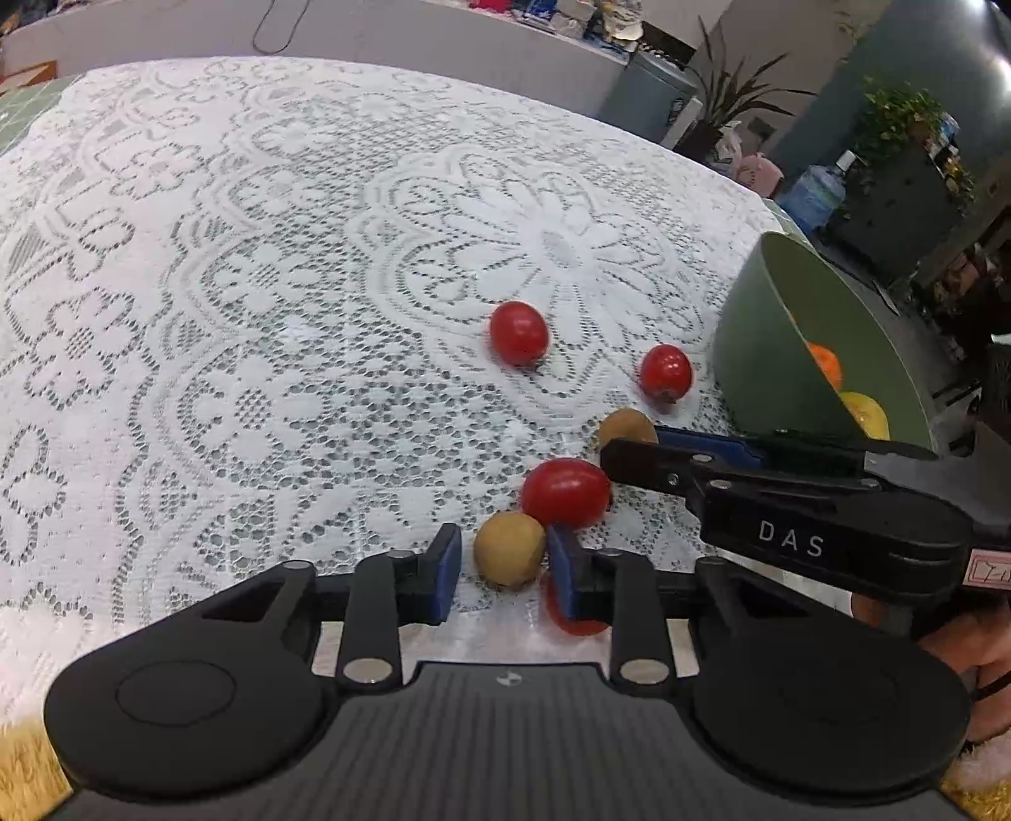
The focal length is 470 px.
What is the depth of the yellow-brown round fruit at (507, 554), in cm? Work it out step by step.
Physical span ≈ 2.8 cm
Edge pixels: (504, 588), (513, 510)
Span in pixels = √((513 − 504)² + (588 − 510)²) = 79 px
Distance from the camera = focal length × physical span ÷ span in pixels = 470 × 2.8 ÷ 79 = 16.7 cm
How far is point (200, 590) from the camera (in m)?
0.13
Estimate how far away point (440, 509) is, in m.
0.18
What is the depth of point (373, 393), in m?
0.19
